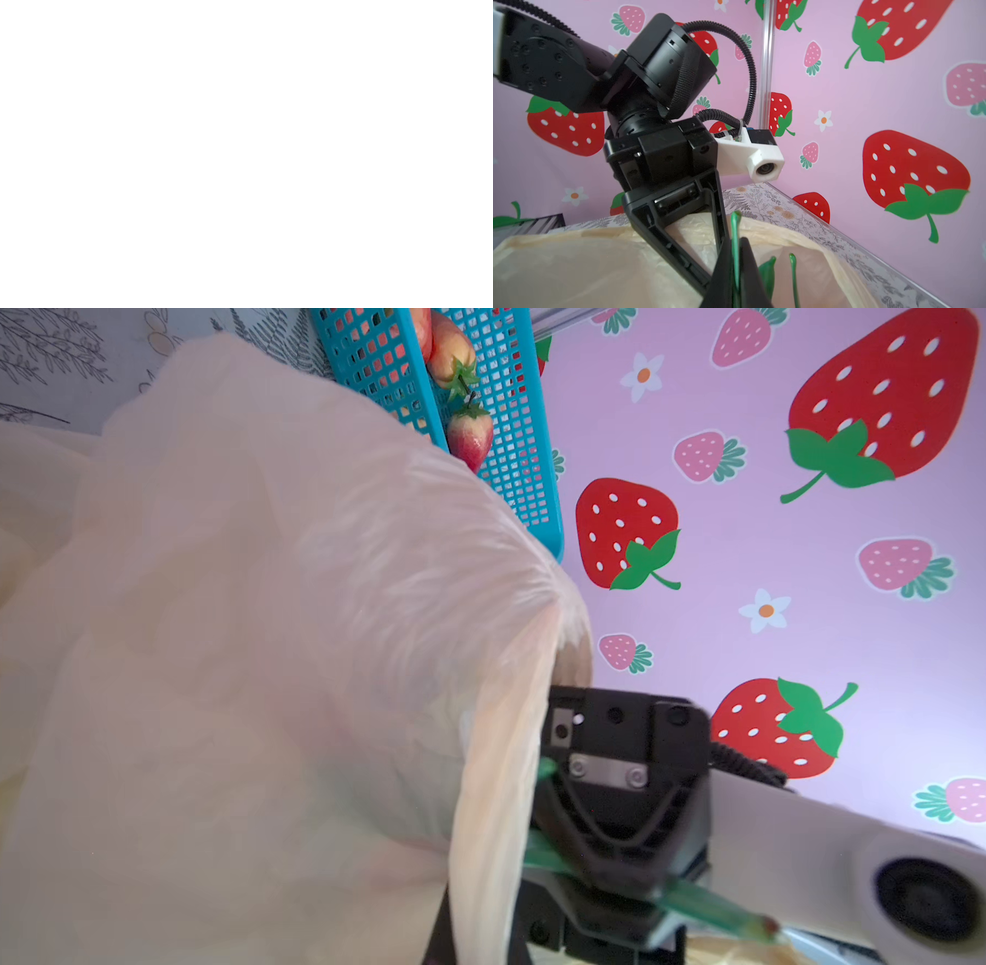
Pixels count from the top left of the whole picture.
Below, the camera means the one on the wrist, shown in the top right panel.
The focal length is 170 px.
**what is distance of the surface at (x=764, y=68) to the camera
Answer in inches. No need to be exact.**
28

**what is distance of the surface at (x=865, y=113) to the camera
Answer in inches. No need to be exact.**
17

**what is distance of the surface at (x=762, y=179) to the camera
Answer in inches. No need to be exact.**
7

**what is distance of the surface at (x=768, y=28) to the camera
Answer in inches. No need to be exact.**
27

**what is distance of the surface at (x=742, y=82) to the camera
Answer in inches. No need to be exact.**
28

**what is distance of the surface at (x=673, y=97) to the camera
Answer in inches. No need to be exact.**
6

